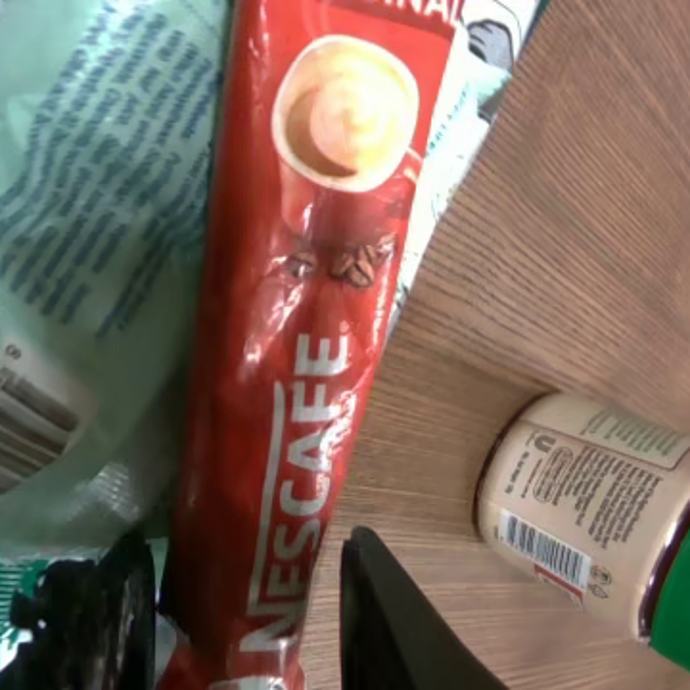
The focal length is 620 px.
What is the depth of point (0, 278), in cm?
7.9
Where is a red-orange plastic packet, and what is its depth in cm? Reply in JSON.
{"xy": [338, 60], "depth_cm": 7.4}
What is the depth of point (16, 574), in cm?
10.8
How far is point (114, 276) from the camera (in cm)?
8.5
